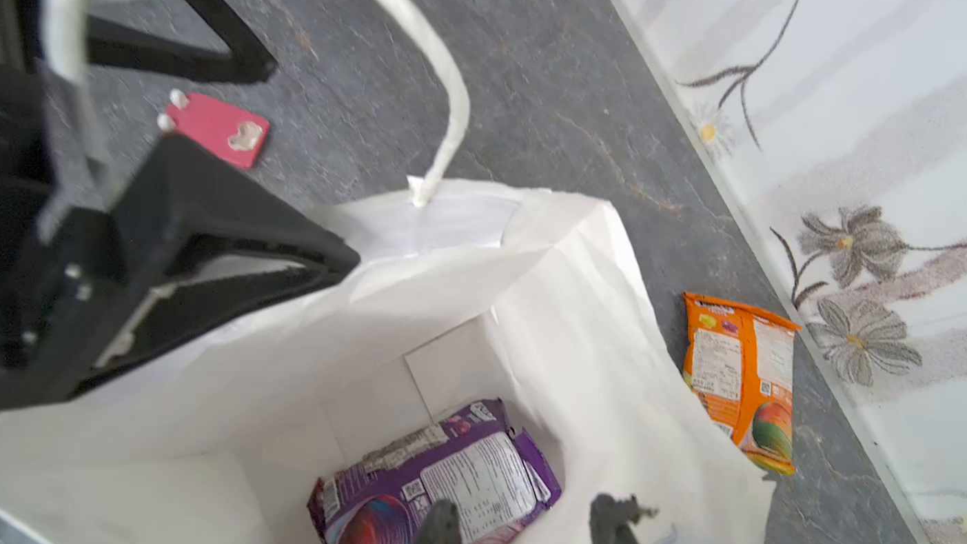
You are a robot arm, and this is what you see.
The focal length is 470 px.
1. Scanning the photo bottom row first and moving up, which gets encountered earlier, the purple packet seen at (470, 462) or the orange fruit-candy packet seen at (741, 338)?
the purple packet
2. If this photo were flipped left to right, would the purple packet seen at (470, 462) appear to the right or left of the orange fruit-candy packet seen at (741, 338)?
right
3. In the camera image, the orange fruit-candy packet seen at (741, 338) is present on which side of the purple packet seen at (470, 462): right or left?
right
